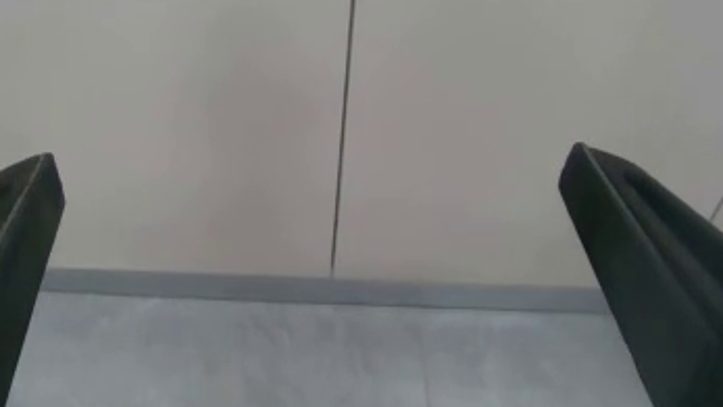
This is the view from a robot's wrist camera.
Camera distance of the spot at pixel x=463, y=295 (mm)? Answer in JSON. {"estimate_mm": 991}
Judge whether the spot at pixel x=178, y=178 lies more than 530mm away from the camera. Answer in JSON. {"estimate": true}
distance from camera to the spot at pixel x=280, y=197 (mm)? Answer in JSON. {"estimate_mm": 775}
